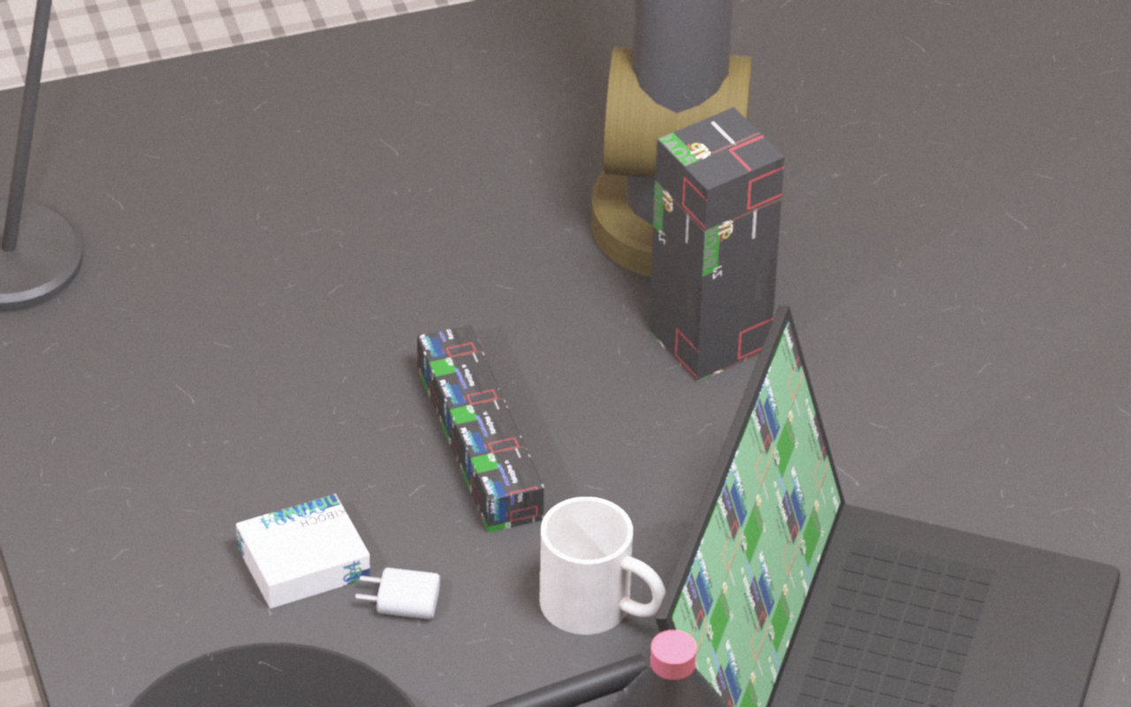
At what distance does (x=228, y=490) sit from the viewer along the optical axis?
3.494 m

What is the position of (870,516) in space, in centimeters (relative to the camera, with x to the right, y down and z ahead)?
(23.8, 12.7, 346.9)

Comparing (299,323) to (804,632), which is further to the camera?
(299,323)

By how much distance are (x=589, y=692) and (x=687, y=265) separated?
1.359 ft

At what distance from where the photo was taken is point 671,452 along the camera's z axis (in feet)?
11.588

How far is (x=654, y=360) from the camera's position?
3.607m

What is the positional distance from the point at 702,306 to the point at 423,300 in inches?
10.07

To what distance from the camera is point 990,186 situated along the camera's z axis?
376.4 centimetres

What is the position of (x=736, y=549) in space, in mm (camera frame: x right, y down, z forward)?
(125, 143, 3253)

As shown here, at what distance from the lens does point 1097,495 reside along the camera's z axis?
3.507 m

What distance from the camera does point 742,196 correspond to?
11.392 ft

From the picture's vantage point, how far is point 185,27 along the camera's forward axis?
17.119 feet

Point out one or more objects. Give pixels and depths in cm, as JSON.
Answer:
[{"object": "box", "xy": [480, 429], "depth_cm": 349.4}]

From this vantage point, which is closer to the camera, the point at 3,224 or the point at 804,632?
the point at 804,632

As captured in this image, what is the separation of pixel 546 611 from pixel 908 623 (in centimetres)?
27.6

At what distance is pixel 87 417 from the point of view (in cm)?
354.8

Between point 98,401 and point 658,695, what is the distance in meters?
0.754
